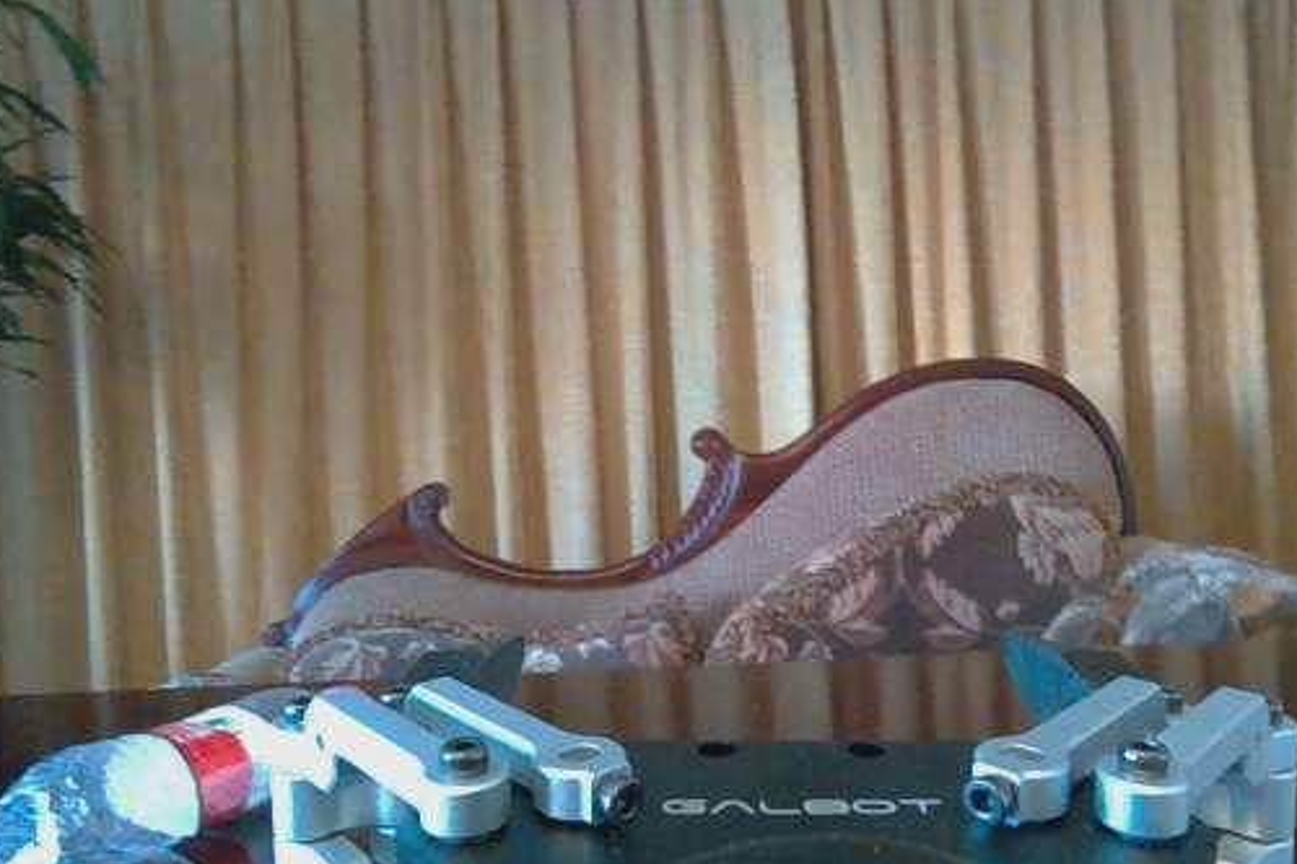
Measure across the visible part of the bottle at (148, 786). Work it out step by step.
True size ~ 5.6 cm
Edges: (131, 735), (168, 846)
Size in the image = sqrt((168 - 131)**2 + (846 - 735)**2) = 117 px
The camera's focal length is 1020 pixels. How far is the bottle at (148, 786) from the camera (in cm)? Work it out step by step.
Distance = focal length * true size / size in the image = 1020 * 5.6 / 117 = 48.8 cm
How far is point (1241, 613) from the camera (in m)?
1.311
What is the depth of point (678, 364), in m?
2.529
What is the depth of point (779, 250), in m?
2.489
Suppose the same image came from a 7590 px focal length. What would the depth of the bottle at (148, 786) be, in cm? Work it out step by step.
Distance = focal length * true size / size in the image = 7590 * 5.6 / 117 = 363.3 cm
